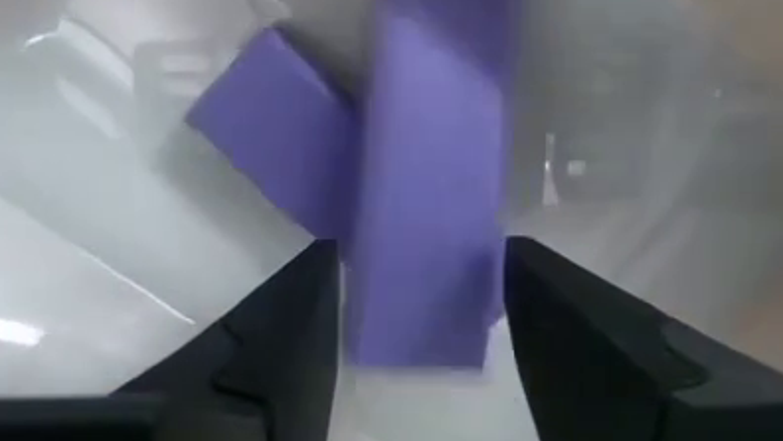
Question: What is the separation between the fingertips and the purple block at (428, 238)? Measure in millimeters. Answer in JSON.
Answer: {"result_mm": 4}

